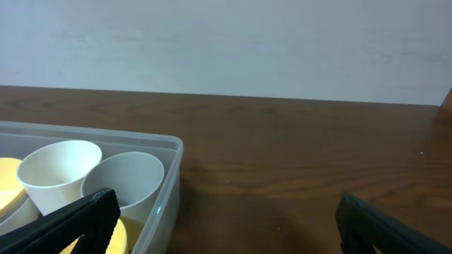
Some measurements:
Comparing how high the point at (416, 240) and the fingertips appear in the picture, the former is lower.
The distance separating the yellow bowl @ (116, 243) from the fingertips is 11.9 cm.
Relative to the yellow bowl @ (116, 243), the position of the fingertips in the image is higher.
